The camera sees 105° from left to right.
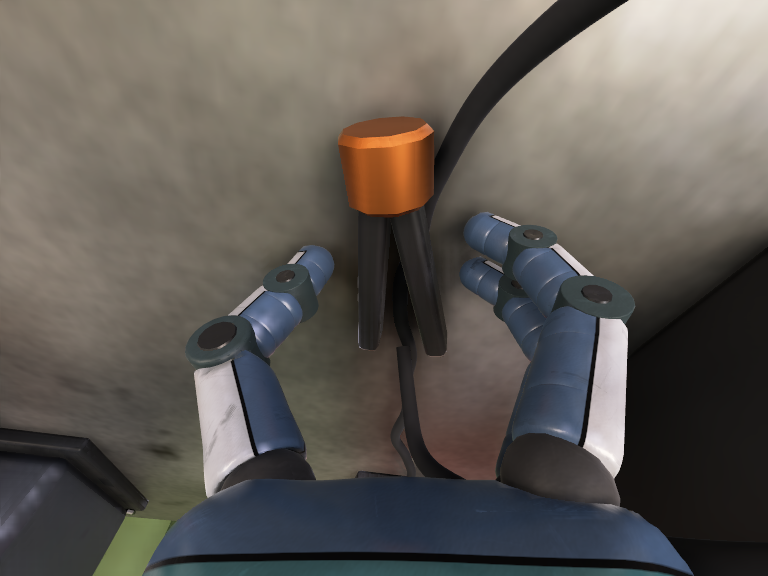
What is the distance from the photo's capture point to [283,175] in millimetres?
106

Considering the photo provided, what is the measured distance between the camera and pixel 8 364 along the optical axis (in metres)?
0.190

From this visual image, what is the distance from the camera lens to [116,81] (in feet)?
0.294

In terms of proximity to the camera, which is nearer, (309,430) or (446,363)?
(446,363)

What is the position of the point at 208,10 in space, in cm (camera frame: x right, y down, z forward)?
(-4.7, -7.4, 7.9)

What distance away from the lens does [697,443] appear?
126 mm

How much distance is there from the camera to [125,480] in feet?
1.066

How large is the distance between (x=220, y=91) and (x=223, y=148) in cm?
1.7

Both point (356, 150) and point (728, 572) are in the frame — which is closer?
point (728, 572)

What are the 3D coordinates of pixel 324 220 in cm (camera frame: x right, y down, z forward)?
(-2.4, -2.7, 11.8)

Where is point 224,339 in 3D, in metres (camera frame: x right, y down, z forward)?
(-0.042, 0.014, 0.078)

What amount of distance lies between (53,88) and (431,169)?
119 mm

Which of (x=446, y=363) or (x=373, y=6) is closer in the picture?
(x=373, y=6)

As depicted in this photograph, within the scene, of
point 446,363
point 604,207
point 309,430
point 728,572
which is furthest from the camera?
point 309,430

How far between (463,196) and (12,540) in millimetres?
392

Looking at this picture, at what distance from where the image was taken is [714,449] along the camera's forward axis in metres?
0.120

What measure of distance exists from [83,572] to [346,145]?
0.497 metres

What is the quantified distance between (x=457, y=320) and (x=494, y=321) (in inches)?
0.75

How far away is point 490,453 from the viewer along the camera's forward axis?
25.9cm

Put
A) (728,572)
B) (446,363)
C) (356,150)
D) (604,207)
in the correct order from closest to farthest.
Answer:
(728,572)
(356,150)
(604,207)
(446,363)

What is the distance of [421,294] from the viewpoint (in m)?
0.110

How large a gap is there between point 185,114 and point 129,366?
0.172 metres

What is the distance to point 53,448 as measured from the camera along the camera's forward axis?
250 mm
